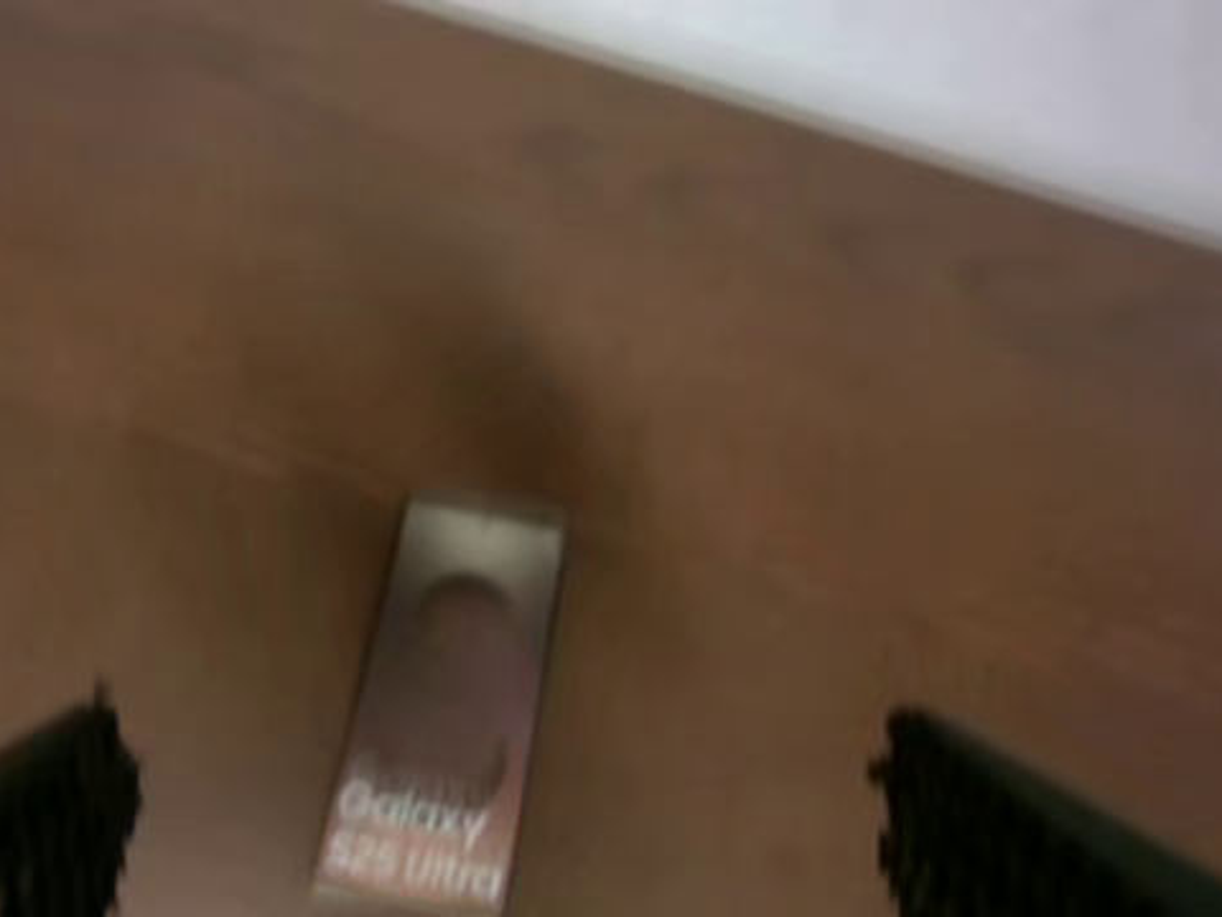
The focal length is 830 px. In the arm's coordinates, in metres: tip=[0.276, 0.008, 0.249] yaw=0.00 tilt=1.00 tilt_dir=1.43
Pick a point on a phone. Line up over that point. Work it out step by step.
Phone: pixel (449, 701)
Where the gripper would land: (379, 885)
Error right in the picture ~ 0.023 m
Error up in the picture ~ 0.070 m
Picture right, in the arm's axes = (cos(yaw), sin(yaw)) = (cos(0.00), sin(0.00)) = (1.000, 0.000)
Picture up, in the arm's axes = (-sin(yaw), cos(yaw)) = (0.000, 1.000)
Move = error right * picture right + error up * picture up = 0.023 * (1.000, 0.000) + 0.070 * (0.000, 1.000) = (0.023, 0.070) m
Goal = tip + move = (0.276, 0.008) + (0.023, 0.070) = (0.299, 0.078) m
Length of the move = sqrt(0.023**2 + 0.070**2) = 0.074 m
Lined up before moving (within 0.02 m)? 0.074 >= 0.02, so no
